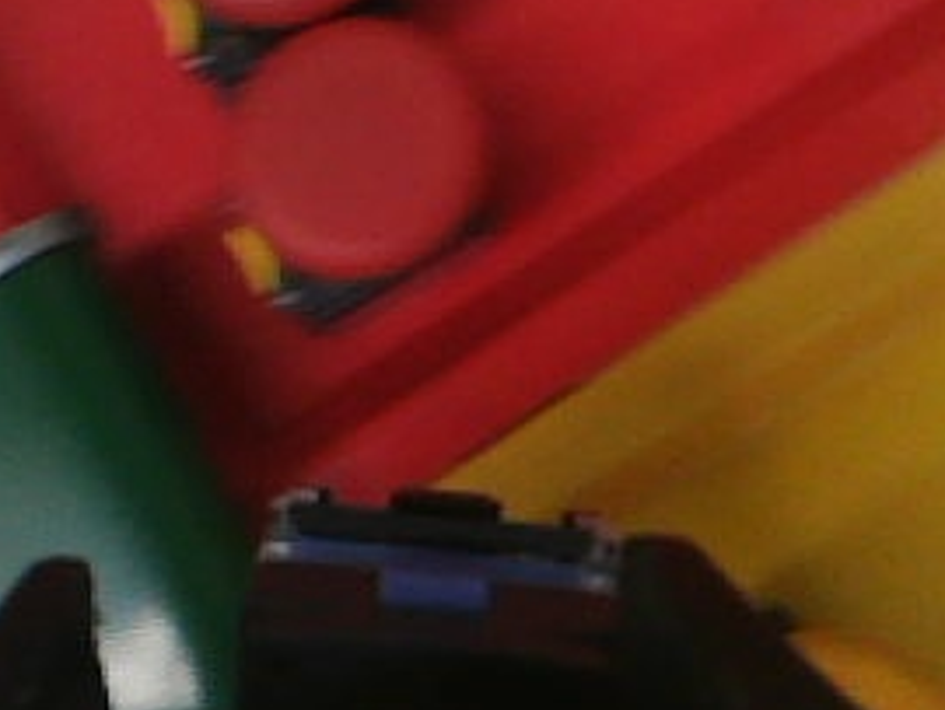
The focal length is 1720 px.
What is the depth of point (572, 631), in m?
0.111
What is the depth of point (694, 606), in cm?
10.1
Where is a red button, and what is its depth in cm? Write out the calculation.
Location: (362, 148)
Edge pixels: (360, 19), (360, 278)
Size in pixels = 278 - 19 = 259 px
True size ≈ 3.8 cm
Distance from the camera = focal length * true size / size in pixels = 1720 * 3.8 / 259 = 25.2 cm
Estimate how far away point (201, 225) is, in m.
0.318
